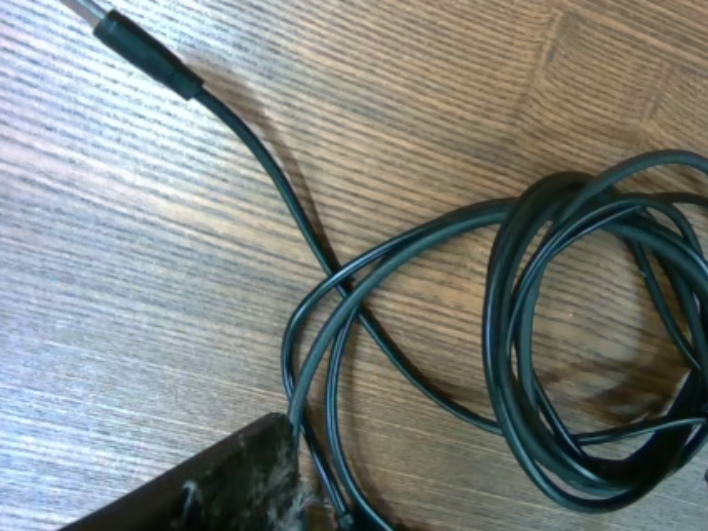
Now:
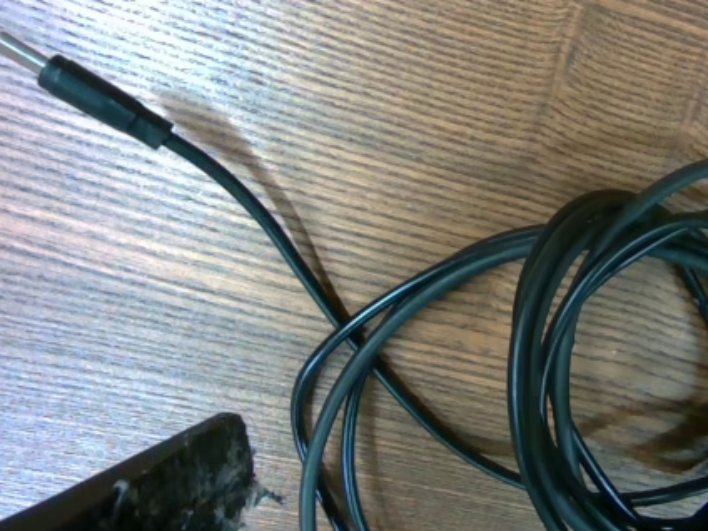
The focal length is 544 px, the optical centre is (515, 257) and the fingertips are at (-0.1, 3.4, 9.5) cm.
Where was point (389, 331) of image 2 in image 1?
[375, 282]
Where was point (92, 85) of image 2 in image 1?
[141, 39]
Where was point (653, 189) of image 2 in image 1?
[613, 172]
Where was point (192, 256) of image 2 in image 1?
[202, 202]
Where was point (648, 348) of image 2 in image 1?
[600, 313]
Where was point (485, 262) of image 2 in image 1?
[462, 226]
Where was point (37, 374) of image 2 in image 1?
[46, 300]
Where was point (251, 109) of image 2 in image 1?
[267, 75]
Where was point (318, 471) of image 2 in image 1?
[302, 406]
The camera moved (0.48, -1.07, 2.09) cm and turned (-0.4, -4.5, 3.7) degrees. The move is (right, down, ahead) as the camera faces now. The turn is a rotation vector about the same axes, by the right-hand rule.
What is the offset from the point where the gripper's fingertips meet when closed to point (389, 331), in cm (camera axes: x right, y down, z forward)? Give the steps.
Match in image 1: (375, 282)
Lens distortion: small
With the camera's turn undone = (375, 282) rotated by (0.4, 4.5, -3.7) degrees = (421, 285)
Parallax in y = 285 − 331 = -46 px
Pixels from centre = 285 − 257 = 28 px
Depth = (focal length × move down − pixels from centre × move ahead) ÷ parallax = (544 × (-1.07) − 28 × 2.09) ÷ (-46) = (-582.08 − 58.52) ÷ (-46) = -640.6 ÷ (-46) = 13.9 cm
Right of the camera = (x − centre x) × depth ÷ focal length = (389 − 515) × 13.9 ÷ 544 = -3.2 cm
Down from the camera = (y − centre y) × depth ÷ focal length = (331 − 257) × 13.9 ÷ 544 = 1.9 cm
Offset = (right, down, depth) − fingertips = (-3.2, 1.9, 13.9) − (-0.1, 3.4, 9.5) = (-3.1, -1.5, 4.4) cm
Would closing now pinch that exact spot? no
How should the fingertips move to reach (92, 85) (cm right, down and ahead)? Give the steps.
Match in image 1: (141, 39)
Lens distortion: small
With the camera's turn undone = (141, 39) rotated by (0.4, 4.5, -3.7) degrees = (187, 68)
Parallax in x = 187 − 92 = 95 px
Pixels from centre = 187 − 515 = -328 px
Depth = (focal length × move right − pixels from centre × move ahead) ÷ parallax = (544 × 0.48 − (-328) × 2.09) ÷ 95 = (261.12 − (-685.52)) ÷ 95 = 946.64 ÷ 95 = 10.0 cm
Right of the camera ≈ -7.9 cm
Down from the camera ≈ -3.2 cm
Offset = (right, down, depth) − fingertips = (-7.9, -3.2, 10.0) − (-0.1, 3.4, 9.5) = (-7.8, -6.6, 0.5) cm
Would closing now pinch that exact spot? no
